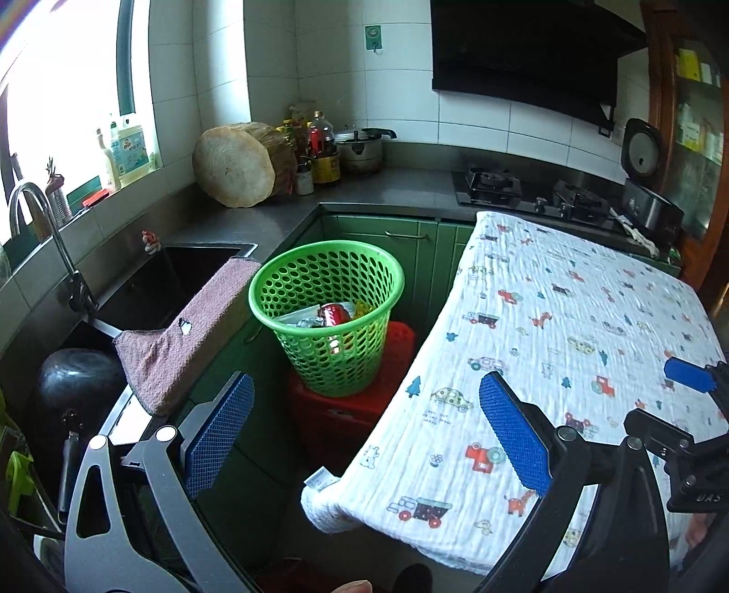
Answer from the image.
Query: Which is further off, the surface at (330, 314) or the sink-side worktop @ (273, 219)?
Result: sink-side worktop @ (273, 219)
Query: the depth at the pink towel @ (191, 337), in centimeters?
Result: 40.8
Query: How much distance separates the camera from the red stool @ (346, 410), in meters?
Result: 0.561
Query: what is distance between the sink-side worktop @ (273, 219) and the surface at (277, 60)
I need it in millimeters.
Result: 749
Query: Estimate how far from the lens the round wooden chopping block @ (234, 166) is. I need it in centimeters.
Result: 78.2
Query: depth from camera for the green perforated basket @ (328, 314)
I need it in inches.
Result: 20.1
